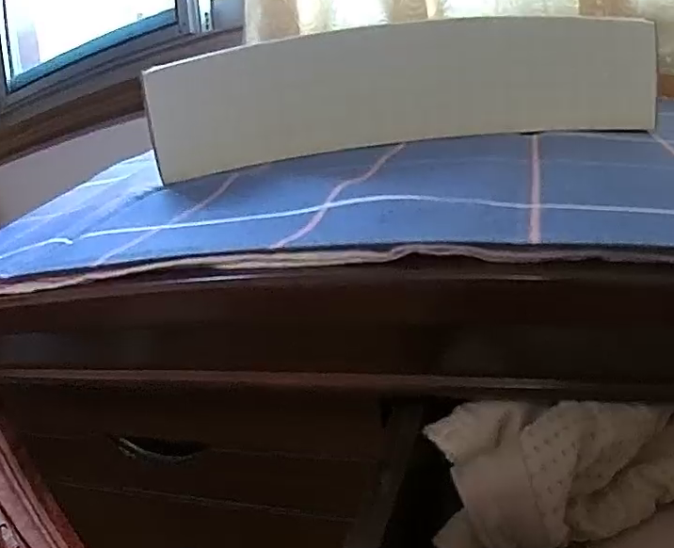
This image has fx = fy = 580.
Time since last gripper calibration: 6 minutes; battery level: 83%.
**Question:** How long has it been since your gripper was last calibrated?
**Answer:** It has been 6 minutes since my gripper was last calibrated.

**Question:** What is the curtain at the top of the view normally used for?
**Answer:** A curtain is normally used to block light and give privacy at a window.

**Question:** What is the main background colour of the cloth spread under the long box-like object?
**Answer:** The cloth is mainly blue.

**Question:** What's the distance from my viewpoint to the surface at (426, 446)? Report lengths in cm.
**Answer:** Approximately 21.3 centimetres.

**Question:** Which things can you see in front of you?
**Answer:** I can see a long cream box-like object, a blue cloth with lines on it, dark wooden furniture, a bundle of pale fabric, a window and a curtain.

